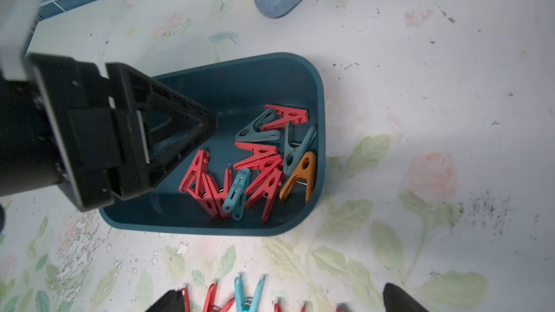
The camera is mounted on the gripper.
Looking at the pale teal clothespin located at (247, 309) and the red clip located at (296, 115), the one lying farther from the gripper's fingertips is the red clip.
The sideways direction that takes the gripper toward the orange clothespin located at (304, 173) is right.
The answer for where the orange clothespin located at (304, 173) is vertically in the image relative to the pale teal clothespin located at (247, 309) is up.
